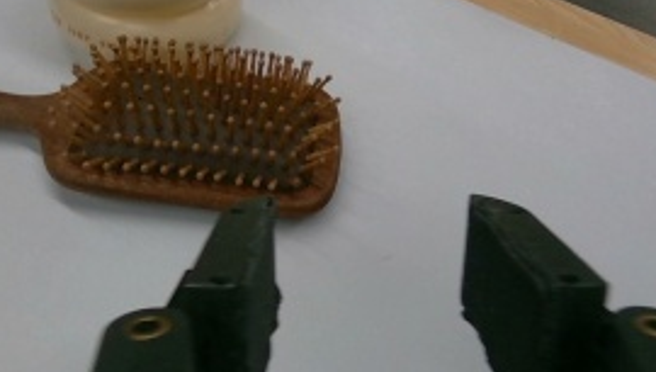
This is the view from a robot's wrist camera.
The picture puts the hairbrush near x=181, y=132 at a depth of 23 cm.
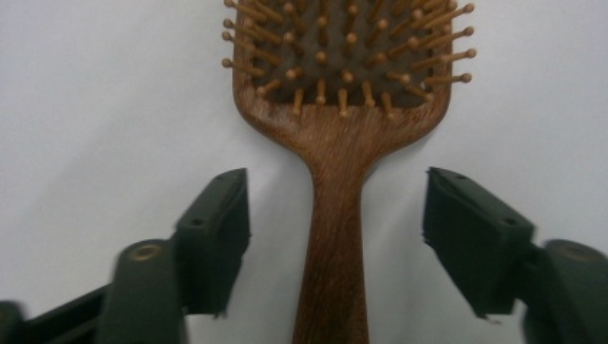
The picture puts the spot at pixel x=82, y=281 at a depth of 12 cm.
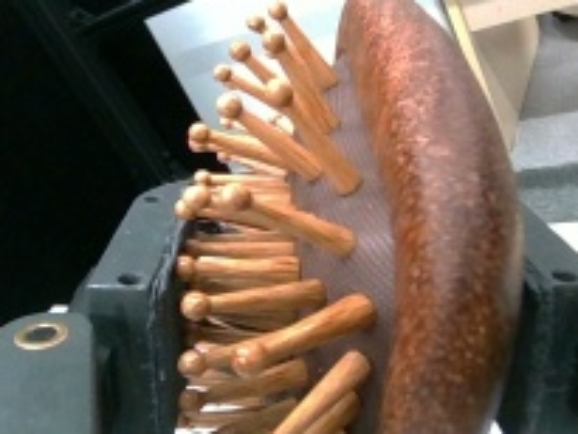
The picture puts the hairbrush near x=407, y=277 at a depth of 7 cm.
